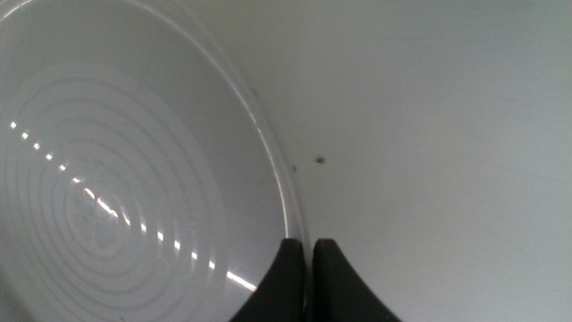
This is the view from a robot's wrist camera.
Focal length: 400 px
**how far between the point at <513, 168> and the blue-grey bowl @ <135, 180>
Reply in plain English.**
Best guess: 14.3 centimetres.

**In this picture, how far from the camera is the point at <452, 240>? Reply in plain English.**
16.5 centimetres or so.

**Where along the depth axis is the blue-grey bowl @ <135, 180>, counting from the camera? Reply in plain English.**
Around 15.4 centimetres.

